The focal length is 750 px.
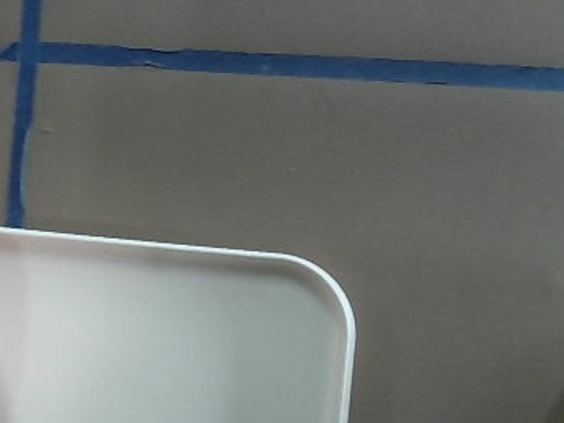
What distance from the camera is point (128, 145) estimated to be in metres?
0.356

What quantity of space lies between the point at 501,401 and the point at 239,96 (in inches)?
7.19

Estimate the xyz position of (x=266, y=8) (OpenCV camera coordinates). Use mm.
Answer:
(-8, -93, 355)

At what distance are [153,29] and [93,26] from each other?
0.030 metres

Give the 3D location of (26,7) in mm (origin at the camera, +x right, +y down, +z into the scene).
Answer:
(-124, -99, 363)

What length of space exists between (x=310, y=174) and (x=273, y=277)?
0.051 m

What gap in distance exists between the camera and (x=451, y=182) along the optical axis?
1.133ft

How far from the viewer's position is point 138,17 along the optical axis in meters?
0.359

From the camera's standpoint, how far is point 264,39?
354 mm

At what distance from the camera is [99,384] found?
34.6cm

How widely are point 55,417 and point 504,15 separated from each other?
0.907 feet

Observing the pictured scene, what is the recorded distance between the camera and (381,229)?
1.135ft

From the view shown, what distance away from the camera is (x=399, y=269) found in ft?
1.131

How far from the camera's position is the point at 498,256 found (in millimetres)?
342

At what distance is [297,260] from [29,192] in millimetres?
134

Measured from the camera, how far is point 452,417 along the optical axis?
340mm

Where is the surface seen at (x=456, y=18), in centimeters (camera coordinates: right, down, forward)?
(7.7, -8.5, 34.9)

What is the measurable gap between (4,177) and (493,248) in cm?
23.3
